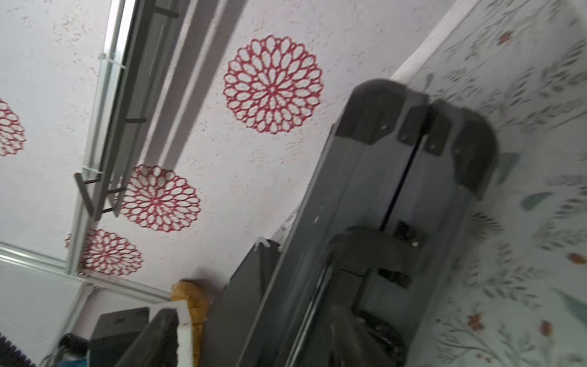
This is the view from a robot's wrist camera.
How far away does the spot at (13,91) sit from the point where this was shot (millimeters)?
447 mm.
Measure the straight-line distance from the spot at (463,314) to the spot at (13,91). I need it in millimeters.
718 mm.
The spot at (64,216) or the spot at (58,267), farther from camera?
The spot at (58,267).
